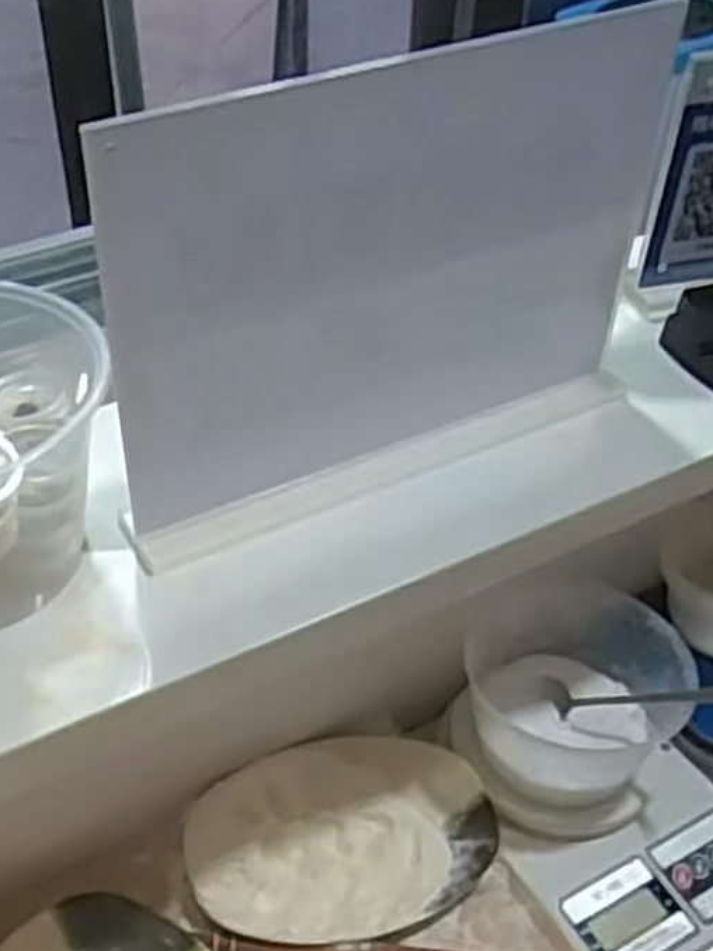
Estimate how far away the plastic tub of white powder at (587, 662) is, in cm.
72.1
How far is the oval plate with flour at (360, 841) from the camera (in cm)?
68.3
